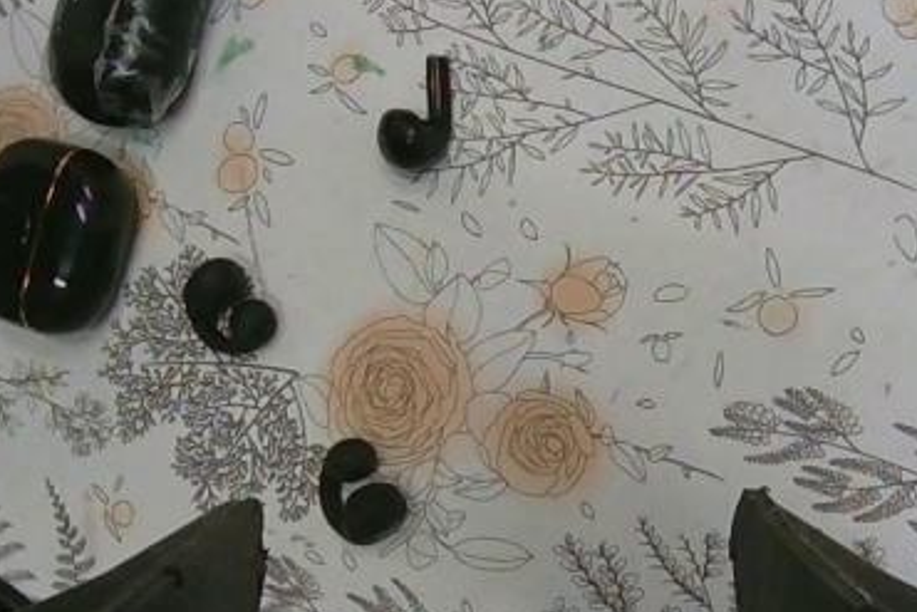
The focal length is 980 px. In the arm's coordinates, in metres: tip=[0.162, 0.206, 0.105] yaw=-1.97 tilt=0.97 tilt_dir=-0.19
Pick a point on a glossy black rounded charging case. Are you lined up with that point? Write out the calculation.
Glossy black rounded charging case: at (55, 206)
Where the gripper would land if it went straight down: (615, 500)
Error right in the image ≈ -0.150 m
Error up in the image ≈ 0.079 m
Image right, in the arm's axes = (cos(yaw), sin(yaw)) = (cos(-1.97), sin(-1.97)) = (-0.389, -0.921)
Image up, in the arm's axes = (-sin(yaw), cos(yaw)) = (0.921, -0.389)
Move = error right × image right + error up × image up = -0.150 × (-0.389, -0.921) + 0.079 × (0.921, -0.389) = (0.131, 0.107) m
Goal = tip + move = (0.162, 0.206) + (0.131, 0.107) = (0.293, 0.313) m
Distance to move = √(0.131² + 0.107²) = 0.169 m
Lined up (within 0.02 m)? 0.169 ≥ 0.02, so no
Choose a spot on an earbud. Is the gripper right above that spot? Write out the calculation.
Earbud: at (415, 139)
Where the gripper would land if it went straight down: (615, 500)
Error right in the image ≈ -0.048 m
Error up in the image ≈ 0.091 m
Image right, in the arm's axes = (cos(yaw), sin(yaw)) = (cos(-1.97), sin(-1.97)) = (-0.389, -0.921)
Image up, in the arm's axes = (-sin(yaw), cos(yaw)) = (0.921, -0.389)
Move = error right × image right + error up × image up = -0.048 × (-0.389, -0.921) + 0.091 × (0.921, -0.389) = (0.102, 0.009) m
Goal = tip + move = (0.162, 0.206) + (0.102, 0.009) = (0.264, 0.215) m
Distance to move = √(0.102² + 0.009²) = 0.102 m
Lined up (within 0.02 m)? 0.102 ≥ 0.02, so no
